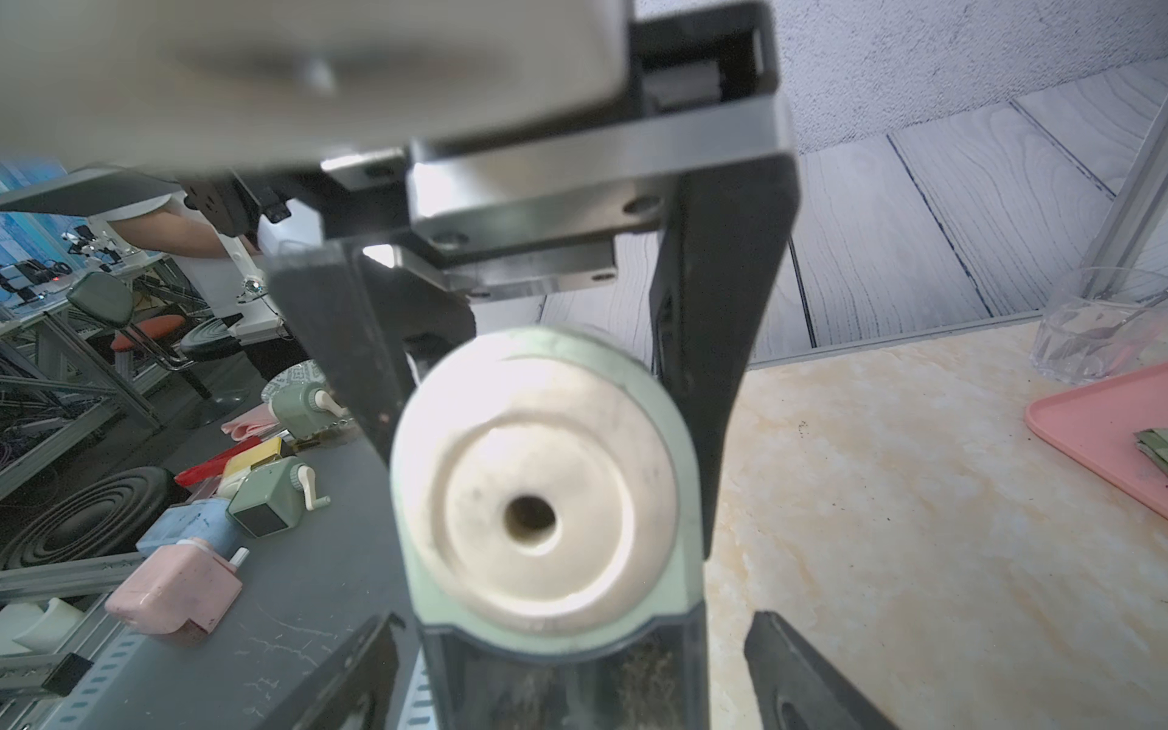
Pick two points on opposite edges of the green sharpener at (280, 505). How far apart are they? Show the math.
Physical size ≈ 8.4 cm
Opposite edges: (255, 468), (294, 526)
Size in pixels = √((294 - 255)² + (526 - 468)²) = 70 px
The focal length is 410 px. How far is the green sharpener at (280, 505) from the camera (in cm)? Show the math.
Depth = focal length × physical size / size in pixels = 410 × 8.4 / 70 = 49.2 cm
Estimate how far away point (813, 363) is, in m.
0.520
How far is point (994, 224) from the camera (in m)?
0.501
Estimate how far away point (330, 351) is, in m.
0.082
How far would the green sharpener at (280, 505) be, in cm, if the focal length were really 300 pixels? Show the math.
Depth = focal length × physical size / size in pixels = 300 × 8.4 / 70 = 36.0 cm
